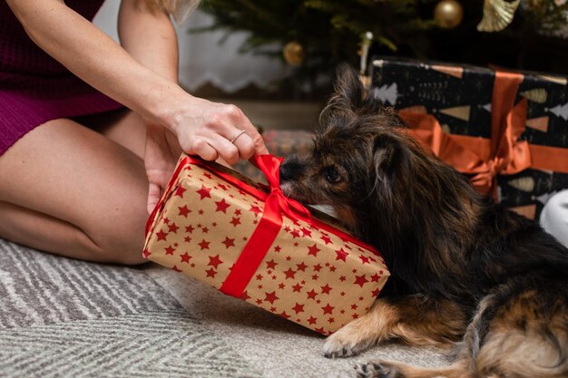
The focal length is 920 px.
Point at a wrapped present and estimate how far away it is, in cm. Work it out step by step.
Pixel: (261, 246)
Edge pixels: (161, 198), (374, 300)
Span in the image = √((374 - 161)² + (300 - 198)²) = 236 px
Physical span ≈ 27.0 cm
Distance from the camera = focal length · physical span / span in the image = 920 · 27.0 / 236 = 105.3 cm
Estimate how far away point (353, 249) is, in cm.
108.3
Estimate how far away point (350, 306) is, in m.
1.100
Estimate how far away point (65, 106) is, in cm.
133.5
